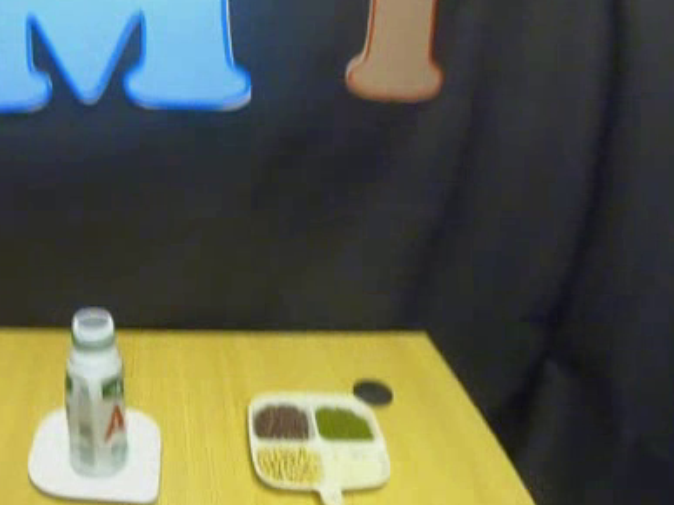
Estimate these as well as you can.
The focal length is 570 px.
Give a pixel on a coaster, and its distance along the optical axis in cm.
column 51, row 474, 48.6 cm
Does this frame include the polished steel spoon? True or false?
false
